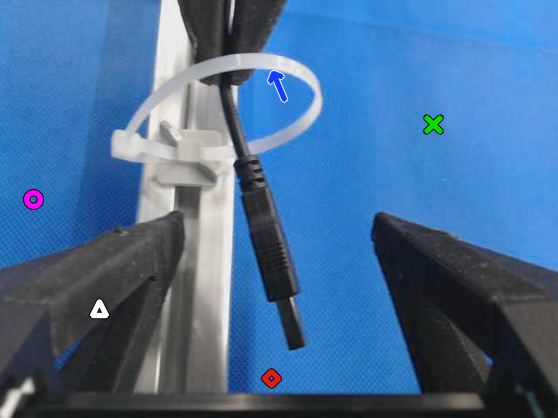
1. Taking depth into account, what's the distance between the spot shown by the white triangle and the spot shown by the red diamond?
9.4 centimetres
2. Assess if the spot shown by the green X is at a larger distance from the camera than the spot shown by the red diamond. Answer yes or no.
yes
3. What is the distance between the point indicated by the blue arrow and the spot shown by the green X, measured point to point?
7.3 centimetres
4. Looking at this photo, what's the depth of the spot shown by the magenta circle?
18.9 centimetres
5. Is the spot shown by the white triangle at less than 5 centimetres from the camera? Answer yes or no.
no
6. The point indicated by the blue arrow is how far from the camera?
23.3 centimetres
